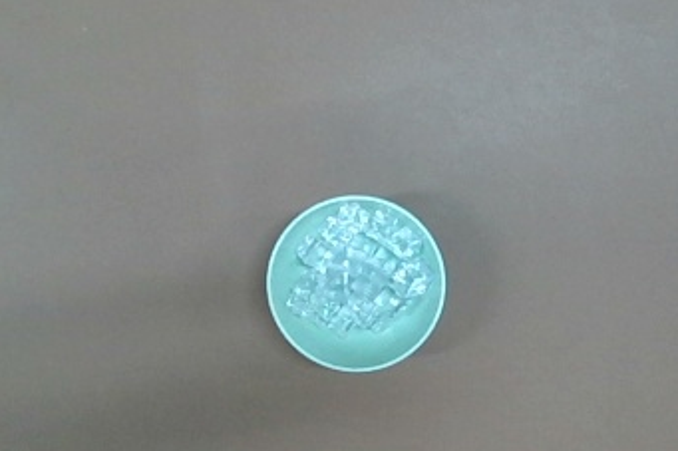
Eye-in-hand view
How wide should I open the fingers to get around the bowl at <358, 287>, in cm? 14.1 cm
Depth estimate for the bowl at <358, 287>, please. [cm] 61.3 cm
